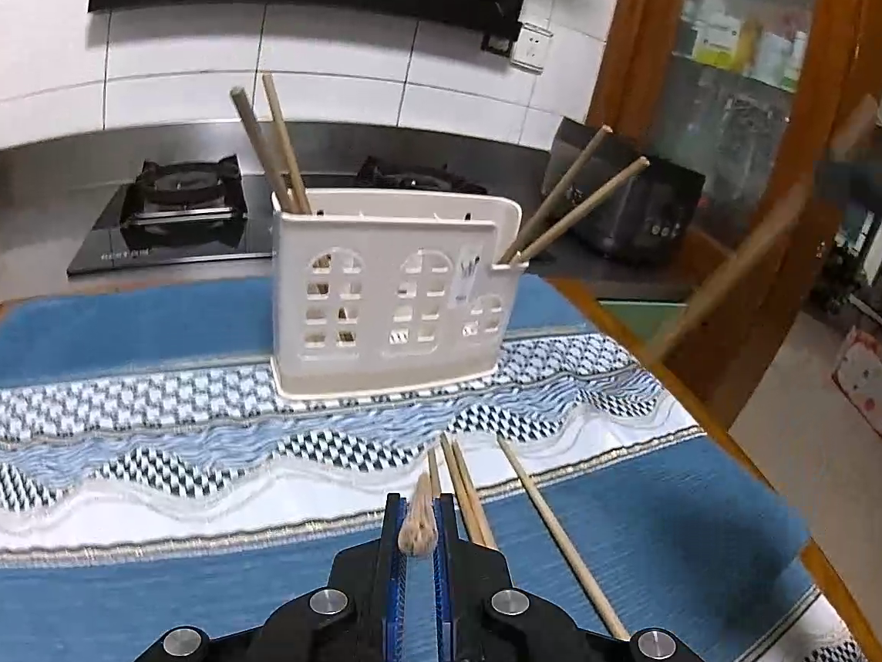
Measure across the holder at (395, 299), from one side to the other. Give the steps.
Actual size ≈ 15.7 cm
Opposite edges: (398, 391), (400, 191)
Size in pixels = √((400 − 398)² + (391 − 191)²) = 200 px
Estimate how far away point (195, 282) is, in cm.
47.4
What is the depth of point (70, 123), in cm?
66.9
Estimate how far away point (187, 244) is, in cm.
58.2
